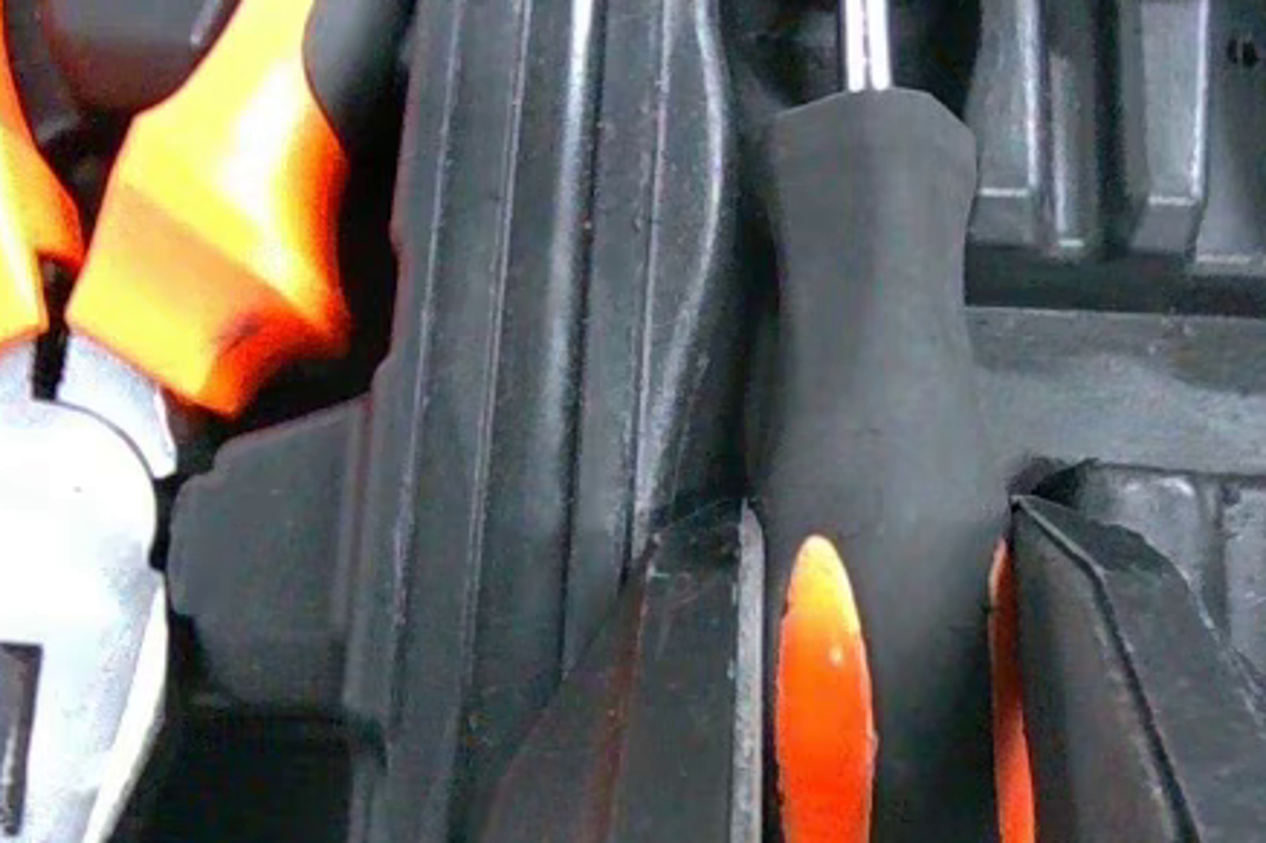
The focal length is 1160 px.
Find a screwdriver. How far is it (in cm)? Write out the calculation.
Location: (902, 809)
Opposite edges: (762, 445), (985, 440)
Size in pixels = √((985 - 762)² + (445 - 440)²) = 223 px
Real size ≈ 1.8 cm
Distance from the camera = focal length · real size / size in pixels = 1160 · 1.8 / 223 = 9.4 cm
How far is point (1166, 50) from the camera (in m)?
0.108
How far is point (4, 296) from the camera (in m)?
0.089
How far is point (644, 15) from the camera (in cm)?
10.0
